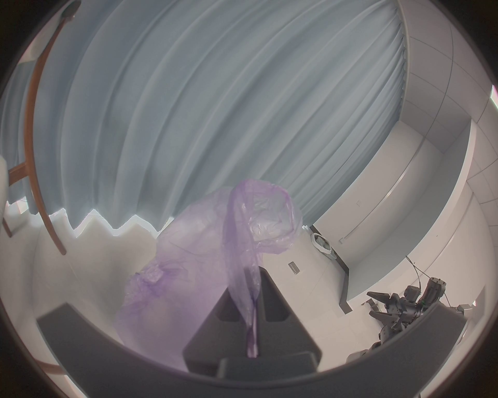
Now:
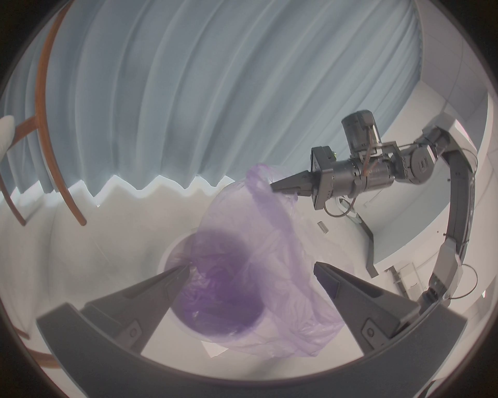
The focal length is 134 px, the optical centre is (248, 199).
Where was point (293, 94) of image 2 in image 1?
[266, 150]
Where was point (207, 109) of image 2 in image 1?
[180, 167]
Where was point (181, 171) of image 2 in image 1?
[155, 215]
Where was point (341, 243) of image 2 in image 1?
[313, 282]
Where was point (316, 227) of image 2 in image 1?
[286, 267]
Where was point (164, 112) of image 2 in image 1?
[142, 162]
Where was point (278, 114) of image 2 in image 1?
[251, 167]
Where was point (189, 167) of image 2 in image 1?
[162, 213]
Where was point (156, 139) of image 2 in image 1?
[133, 185]
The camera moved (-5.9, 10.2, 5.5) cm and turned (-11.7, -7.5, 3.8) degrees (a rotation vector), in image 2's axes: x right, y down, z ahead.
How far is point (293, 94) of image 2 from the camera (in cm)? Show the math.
Match in image 1: (266, 150)
Lens distortion: too large to triangulate
Estimated depth ~ 47.4 cm
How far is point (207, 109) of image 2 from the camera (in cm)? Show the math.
Match in image 1: (180, 167)
Lens distortion: too large to triangulate
Estimated depth ~ 37.3 cm
